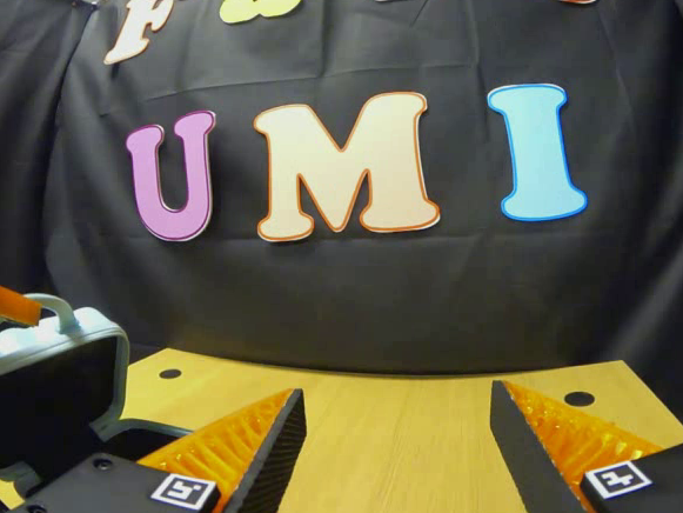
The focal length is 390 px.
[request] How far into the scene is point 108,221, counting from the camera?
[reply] ~87.0 centimeters
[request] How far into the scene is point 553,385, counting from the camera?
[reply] ~59.4 centimeters
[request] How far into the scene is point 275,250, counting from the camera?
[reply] ~76.0 centimeters
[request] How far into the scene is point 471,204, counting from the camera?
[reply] ~65.6 centimeters
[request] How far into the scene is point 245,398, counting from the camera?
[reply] ~68.6 centimeters
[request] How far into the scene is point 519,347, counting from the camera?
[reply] ~66.9 centimeters
